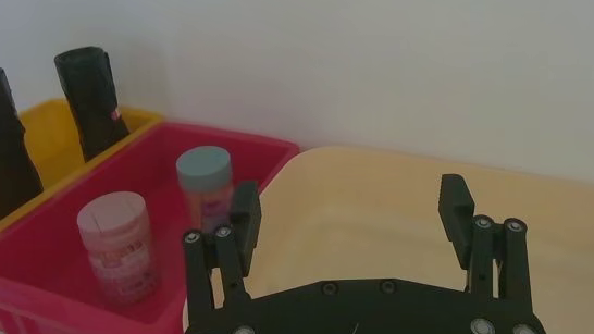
length estimate for the pink jar located at (114,220) - 8.8 cm
the pink jar located at (114,220) camera distance - 31.8 cm
